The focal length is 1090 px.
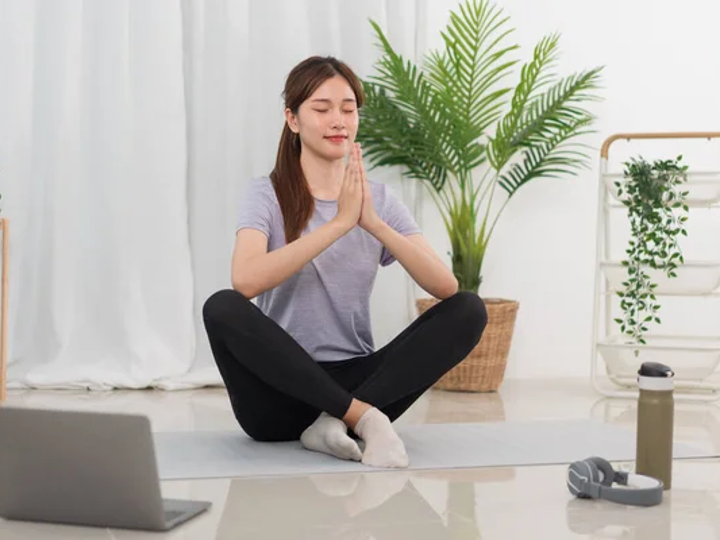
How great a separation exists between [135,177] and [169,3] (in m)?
0.59

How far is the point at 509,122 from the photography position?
12.6 ft

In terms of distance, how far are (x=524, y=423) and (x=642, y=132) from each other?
1.41 metres

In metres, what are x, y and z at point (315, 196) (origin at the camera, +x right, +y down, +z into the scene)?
(-0.10, -0.17, 2.52)

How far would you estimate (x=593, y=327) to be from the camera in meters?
3.65

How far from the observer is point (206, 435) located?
2629mm

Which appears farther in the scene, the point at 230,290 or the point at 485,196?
the point at 485,196

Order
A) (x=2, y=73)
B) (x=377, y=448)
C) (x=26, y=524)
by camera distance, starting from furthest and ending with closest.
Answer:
1. (x=2, y=73)
2. (x=377, y=448)
3. (x=26, y=524)

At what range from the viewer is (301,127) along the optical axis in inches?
97.1

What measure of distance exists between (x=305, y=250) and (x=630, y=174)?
5.24ft

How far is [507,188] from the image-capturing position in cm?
394

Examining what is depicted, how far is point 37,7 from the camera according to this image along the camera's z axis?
3.60 m

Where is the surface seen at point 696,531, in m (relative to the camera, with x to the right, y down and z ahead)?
(0.54, 0.42, 1.75)

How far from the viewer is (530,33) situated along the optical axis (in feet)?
13.3

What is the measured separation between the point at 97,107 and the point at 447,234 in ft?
4.29

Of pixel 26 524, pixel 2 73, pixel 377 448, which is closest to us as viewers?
pixel 26 524

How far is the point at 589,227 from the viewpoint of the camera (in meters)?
4.13

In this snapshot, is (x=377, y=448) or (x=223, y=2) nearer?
(x=377, y=448)

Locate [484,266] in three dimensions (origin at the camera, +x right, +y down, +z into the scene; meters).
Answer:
(0.46, -0.01, 4.04)

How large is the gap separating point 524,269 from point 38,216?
175 cm

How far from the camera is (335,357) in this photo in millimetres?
2445

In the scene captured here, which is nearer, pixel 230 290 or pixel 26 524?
pixel 26 524

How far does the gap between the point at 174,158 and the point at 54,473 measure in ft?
6.99
